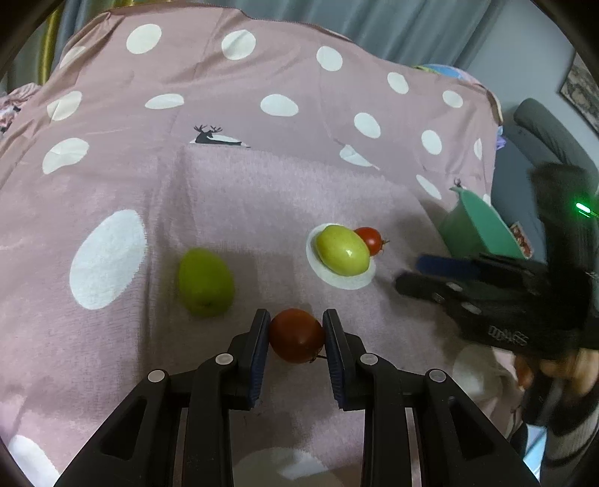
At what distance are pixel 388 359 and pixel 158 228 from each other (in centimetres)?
18.7

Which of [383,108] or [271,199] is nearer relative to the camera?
[271,199]

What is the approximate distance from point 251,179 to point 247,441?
201mm

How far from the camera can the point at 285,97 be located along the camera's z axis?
0.358m

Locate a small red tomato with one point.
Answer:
(370, 240)

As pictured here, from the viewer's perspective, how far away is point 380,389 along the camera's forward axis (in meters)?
0.061

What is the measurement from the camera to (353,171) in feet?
0.823

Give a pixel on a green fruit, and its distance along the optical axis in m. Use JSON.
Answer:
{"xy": [205, 282], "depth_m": 0.119}

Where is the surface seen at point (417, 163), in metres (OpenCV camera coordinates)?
(0.275, -0.209, 0.444)

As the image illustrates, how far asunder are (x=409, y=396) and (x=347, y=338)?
3.9cm

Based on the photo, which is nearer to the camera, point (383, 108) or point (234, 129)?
point (234, 129)

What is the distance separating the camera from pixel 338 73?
0.383 metres

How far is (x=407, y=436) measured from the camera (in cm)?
4.1

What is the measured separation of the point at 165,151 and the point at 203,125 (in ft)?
0.382

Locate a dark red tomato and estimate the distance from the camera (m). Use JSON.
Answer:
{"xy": [297, 334], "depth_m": 0.104}

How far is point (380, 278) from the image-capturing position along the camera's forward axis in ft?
0.651

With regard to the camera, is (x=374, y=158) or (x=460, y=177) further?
(x=460, y=177)

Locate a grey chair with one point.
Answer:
(550, 135)

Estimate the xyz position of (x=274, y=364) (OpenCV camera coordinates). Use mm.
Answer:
(-14, 67, 131)

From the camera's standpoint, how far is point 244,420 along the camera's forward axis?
10.4 cm

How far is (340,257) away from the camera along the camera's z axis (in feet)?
0.559
